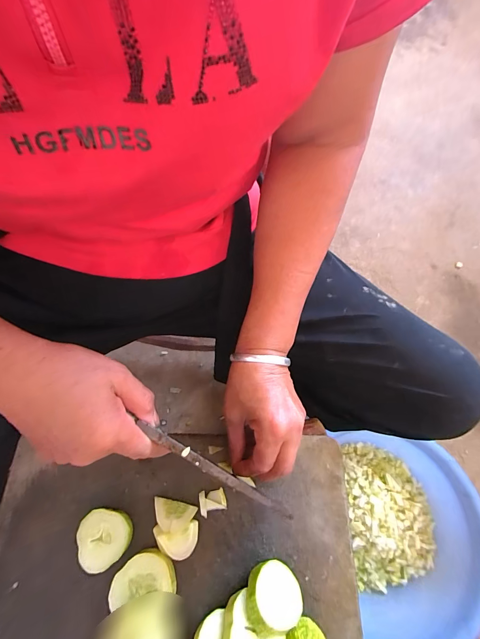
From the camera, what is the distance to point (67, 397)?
0.663 ft

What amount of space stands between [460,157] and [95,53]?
129.0 cm

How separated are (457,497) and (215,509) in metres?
0.512

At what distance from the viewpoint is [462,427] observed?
11.99 inches

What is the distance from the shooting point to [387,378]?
1.032 ft

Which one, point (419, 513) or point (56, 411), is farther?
point (419, 513)

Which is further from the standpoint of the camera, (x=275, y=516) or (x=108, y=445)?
(x=275, y=516)

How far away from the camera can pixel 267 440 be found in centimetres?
26.3

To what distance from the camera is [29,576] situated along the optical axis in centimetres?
28.5

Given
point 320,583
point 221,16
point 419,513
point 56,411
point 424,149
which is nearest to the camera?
point 221,16

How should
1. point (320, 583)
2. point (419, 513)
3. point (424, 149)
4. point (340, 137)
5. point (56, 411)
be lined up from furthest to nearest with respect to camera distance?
1. point (424, 149)
2. point (419, 513)
3. point (320, 583)
4. point (340, 137)
5. point (56, 411)

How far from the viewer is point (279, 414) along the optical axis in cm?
27.1

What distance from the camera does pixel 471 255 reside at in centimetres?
87.0

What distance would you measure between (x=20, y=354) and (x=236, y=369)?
17.5 centimetres

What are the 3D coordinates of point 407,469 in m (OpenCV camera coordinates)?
(0.350, 0.314, 0.624)

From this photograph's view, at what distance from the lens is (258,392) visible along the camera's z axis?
0.278 m

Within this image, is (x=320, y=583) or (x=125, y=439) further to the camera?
(x=320, y=583)

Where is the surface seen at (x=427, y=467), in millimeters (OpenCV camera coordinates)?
(371, 294, 590)

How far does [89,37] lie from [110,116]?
0.032 metres

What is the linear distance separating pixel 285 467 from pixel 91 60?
317 millimetres

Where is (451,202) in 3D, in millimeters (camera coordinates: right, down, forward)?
(683, -379, 964)

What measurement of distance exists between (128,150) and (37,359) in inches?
5.85

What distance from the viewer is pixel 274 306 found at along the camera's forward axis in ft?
0.935
